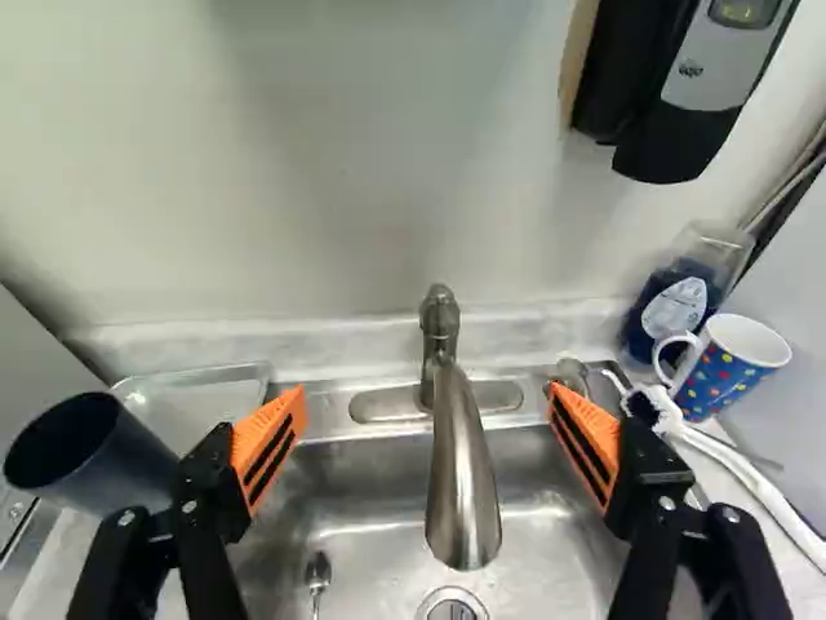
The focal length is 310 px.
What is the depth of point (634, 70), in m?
0.240
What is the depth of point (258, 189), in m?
0.343
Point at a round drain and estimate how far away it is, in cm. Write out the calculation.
Location: (445, 603)
Endpoints: (422, 603), (480, 603)
Size in the image = 480 − 422 = 58 px
Physical size ≈ 8.7 cm
Distance from the camera = focal length × physical size ÷ size in the image = 310 × 8.7 ÷ 58 = 46.5 cm
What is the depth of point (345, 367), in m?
0.509
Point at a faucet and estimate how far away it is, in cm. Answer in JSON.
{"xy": [462, 522], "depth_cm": 19.2}
